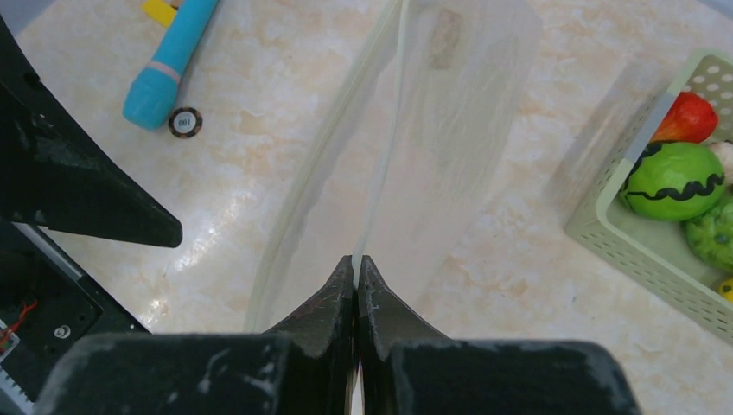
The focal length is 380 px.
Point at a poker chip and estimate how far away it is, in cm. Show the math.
Position in the image: (187, 120)
Opposite edges: (168, 122), (201, 122)
Size in pixels = 201 - 168 = 33 px
Physical size ~ 4.0 cm
Depth = focal length * physical size / size in pixels = 380 * 4.0 / 33 = 46.1 cm
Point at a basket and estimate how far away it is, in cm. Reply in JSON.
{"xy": [617, 235], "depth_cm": 31.6}
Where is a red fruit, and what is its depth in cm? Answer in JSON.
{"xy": [688, 124], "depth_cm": 36.6}
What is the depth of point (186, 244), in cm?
41.2
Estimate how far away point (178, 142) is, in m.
0.437
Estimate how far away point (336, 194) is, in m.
0.419
